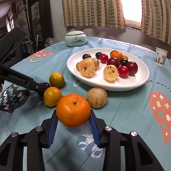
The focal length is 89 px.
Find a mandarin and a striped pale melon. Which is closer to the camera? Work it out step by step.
Mandarin: at (73, 109), depth ≈ 10.1 cm
Striped pale melon: at (96, 97), depth ≈ 15.2 cm
Depths: 10.1 < 15.2
Closer to the camera: mandarin
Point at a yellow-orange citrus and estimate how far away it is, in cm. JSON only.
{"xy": [56, 79], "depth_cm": 20.9}
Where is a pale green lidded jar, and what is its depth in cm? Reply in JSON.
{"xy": [75, 38], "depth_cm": 43.4}
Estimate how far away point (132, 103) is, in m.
0.157
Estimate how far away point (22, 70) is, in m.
0.326
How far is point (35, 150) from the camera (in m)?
0.048
